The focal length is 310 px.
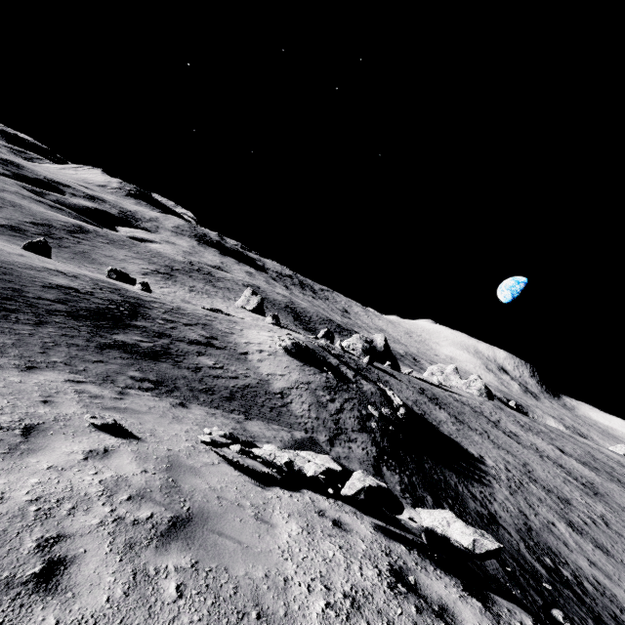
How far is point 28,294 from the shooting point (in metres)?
13.1

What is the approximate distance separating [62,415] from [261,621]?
478 centimetres

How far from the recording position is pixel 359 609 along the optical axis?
363 centimetres

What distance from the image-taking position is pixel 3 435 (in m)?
4.39

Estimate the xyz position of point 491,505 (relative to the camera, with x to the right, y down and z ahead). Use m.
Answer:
(12.13, 13.06, 21.16)

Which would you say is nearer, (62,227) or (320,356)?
(320,356)

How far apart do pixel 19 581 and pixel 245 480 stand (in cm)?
401

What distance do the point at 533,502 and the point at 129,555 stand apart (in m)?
33.1

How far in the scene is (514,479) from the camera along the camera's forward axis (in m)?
29.3

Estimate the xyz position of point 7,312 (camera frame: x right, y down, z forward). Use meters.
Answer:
(-10.21, -0.02, 10.45)

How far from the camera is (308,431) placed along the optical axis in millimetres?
15914

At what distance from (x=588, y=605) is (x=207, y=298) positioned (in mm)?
59056

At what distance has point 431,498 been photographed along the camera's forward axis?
54.7 ft

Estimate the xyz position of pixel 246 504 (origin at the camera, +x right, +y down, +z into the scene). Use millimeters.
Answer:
(-1126, 3279, 5340)

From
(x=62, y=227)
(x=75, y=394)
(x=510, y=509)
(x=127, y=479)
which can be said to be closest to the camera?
(x=127, y=479)

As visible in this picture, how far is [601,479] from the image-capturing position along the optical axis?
5059 centimetres

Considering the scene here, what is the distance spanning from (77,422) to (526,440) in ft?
217

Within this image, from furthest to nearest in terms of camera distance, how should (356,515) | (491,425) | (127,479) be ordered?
1. (491,425)
2. (356,515)
3. (127,479)

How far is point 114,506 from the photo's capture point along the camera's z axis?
12.6 feet

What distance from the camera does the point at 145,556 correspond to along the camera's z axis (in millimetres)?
3291

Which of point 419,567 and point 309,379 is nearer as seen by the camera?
point 419,567

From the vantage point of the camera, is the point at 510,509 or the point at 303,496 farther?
the point at 510,509

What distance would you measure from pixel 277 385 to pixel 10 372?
1374cm
